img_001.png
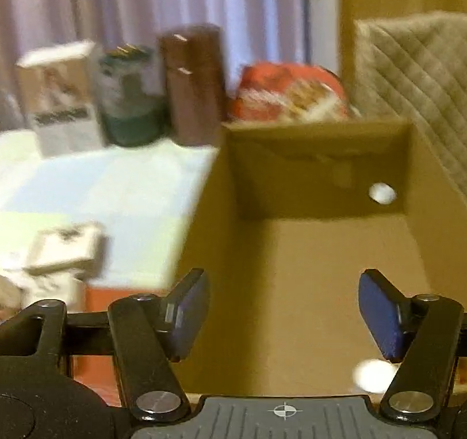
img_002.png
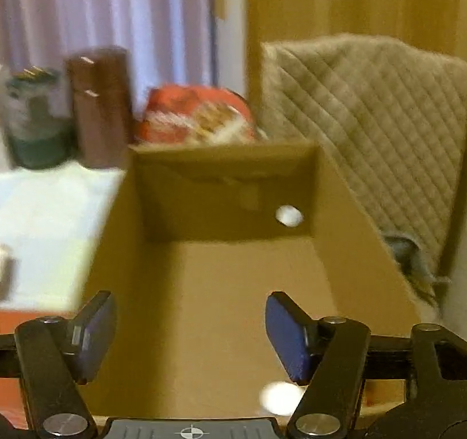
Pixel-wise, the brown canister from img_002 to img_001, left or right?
right
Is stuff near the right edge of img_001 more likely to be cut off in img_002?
no
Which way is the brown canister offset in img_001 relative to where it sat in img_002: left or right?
right
